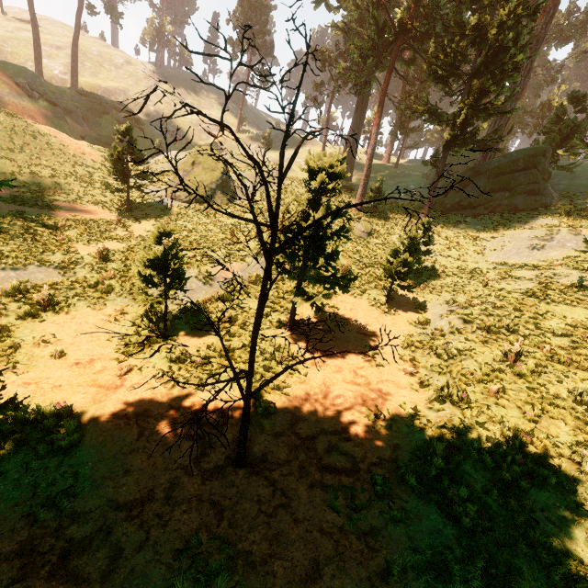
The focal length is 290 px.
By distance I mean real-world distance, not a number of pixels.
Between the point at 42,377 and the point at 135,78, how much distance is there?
7403 cm

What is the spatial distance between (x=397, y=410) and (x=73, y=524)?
271 inches

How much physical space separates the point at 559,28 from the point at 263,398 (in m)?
76.0

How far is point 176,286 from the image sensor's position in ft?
31.8

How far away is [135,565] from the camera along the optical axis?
413cm

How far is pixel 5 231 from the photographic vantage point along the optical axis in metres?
14.0

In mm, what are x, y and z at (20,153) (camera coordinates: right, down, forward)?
(-22211, -11385, 23891)

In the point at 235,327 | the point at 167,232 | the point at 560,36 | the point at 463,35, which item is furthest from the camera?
the point at 560,36

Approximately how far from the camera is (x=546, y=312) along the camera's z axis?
37.7 ft

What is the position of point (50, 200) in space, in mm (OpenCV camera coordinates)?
(-17488, -6686, 21078)

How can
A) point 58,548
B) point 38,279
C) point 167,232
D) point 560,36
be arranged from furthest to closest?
point 560,36, point 38,279, point 167,232, point 58,548

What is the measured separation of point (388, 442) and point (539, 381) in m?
4.82

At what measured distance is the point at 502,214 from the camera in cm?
2580

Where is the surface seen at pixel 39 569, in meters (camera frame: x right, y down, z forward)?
(-3.44, 3.73, 3.98)

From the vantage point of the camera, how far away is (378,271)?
17.3 metres

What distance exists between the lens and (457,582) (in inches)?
164

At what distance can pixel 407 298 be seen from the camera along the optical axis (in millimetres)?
15203

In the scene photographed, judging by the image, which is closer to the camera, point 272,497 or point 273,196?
point 272,497

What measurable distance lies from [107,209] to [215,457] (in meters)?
23.1

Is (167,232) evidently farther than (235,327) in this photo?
No

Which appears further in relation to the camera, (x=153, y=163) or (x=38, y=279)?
(x=153, y=163)

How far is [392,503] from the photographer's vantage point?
533cm

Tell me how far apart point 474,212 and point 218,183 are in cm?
2359
